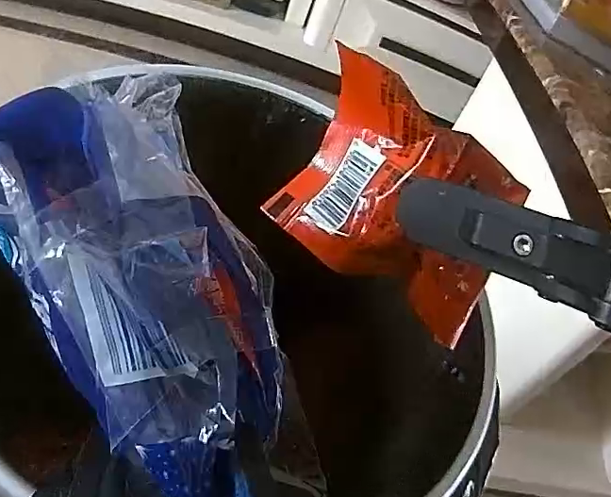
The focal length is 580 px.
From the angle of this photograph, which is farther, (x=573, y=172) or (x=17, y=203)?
(x=573, y=172)

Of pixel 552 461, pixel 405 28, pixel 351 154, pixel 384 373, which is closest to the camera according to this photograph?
pixel 351 154

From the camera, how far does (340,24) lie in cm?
116.5

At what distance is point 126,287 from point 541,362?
2.062ft

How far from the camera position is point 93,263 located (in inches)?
3.73

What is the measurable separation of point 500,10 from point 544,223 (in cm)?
78.3

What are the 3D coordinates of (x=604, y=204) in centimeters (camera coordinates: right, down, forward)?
(28.6, -4.5, 49.7)

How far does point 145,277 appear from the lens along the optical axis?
9.8 cm

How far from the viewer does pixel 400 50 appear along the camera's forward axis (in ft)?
3.865

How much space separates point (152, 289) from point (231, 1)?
1.257 m

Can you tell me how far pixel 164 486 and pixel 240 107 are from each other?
0.611 feet

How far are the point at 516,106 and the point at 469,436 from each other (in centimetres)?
75.8

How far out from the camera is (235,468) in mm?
95

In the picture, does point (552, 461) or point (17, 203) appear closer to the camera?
point (17, 203)

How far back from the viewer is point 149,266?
0.325 feet

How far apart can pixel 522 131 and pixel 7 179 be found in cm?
80.5

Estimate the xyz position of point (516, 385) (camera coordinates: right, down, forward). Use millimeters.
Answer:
(263, 157, 666)

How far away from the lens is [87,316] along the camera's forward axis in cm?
9.4

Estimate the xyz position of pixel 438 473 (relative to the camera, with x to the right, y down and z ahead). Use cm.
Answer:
(4.3, 6.6, 16.5)

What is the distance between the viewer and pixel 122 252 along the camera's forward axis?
0.097 metres

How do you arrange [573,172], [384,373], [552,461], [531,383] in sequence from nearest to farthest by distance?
[384,373], [573,172], [531,383], [552,461]

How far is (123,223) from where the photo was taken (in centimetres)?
10.0

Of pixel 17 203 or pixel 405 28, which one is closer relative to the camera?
pixel 17 203
